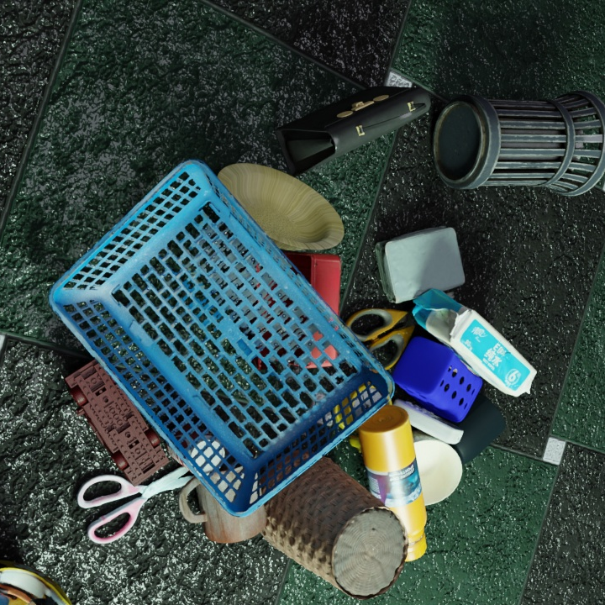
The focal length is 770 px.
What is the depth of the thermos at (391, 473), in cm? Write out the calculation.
Edges: (380, 408), (411, 561)
Physical span across the line of sight ~ 22.7 cm
Span in the image = sqrt((411 - 380)**2 + (561 - 408)**2) = 156 px
Distance = focal length * physical span / span in the image = 770 * 22.7 / 156 = 112.0 cm
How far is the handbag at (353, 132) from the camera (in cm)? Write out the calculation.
Edges: (283, 155), (425, 89)
Physical span across the line of sight ~ 21.2 cm
Span in the image = sqrt((425 - 283)**2 + (155 - 89)**2) = 157 px
Distance = focal length * physical span / span in the image = 770 * 21.2 / 157 = 104.0 cm
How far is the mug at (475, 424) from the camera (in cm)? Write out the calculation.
Edges: (497, 406), (456, 451)
Physical span across the line of sight ~ 9.9 cm
Span in the image = sqrt((497 - 456)**2 + (451 - 406)**2) = 61 px
Distance = focal length * physical span / span in the image = 770 * 9.9 / 61 = 125.0 cm
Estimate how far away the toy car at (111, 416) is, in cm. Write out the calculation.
Edges: (77, 369), (154, 473)
Physical span across the line of sight ~ 16.6 cm
Span in the image = sqrt((154 - 77)**2 + (473 - 369)**2) = 129 px
Distance = focal length * physical span / span in the image = 770 * 16.6 / 129 = 99.1 cm
